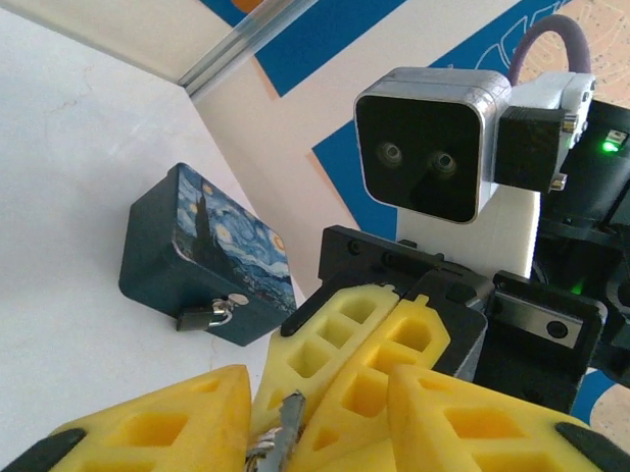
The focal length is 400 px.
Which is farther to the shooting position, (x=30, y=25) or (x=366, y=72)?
(x=366, y=72)

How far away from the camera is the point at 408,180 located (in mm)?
129

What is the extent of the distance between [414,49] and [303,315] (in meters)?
0.65

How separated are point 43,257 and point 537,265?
1.103 ft

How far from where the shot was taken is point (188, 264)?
13.10 inches

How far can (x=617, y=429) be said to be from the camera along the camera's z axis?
1.815ft

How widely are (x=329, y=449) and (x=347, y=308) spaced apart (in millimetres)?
47

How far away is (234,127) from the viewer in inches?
30.10

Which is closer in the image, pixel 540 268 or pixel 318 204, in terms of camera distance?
pixel 540 268

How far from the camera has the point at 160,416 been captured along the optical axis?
0.07 metres

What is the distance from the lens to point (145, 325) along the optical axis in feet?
1.16

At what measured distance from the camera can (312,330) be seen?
122mm

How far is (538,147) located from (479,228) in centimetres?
4.3

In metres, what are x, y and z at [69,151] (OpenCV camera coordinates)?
(-0.240, -0.083, 0.389)

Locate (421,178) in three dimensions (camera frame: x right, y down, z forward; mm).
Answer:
(33, -18, 126)

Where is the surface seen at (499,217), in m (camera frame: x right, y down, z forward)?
(0.064, -0.006, 0.140)

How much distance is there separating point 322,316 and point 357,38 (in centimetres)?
67.4

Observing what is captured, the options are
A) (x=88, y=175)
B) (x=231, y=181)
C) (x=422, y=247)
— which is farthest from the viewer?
(x=231, y=181)

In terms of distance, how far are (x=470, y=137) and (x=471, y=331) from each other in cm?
5.4

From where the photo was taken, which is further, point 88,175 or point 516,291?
point 88,175

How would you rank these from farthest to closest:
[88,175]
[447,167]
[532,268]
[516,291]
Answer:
[88,175] → [532,268] → [516,291] → [447,167]

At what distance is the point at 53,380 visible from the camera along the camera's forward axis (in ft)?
0.86

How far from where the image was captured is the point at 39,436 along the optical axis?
239mm
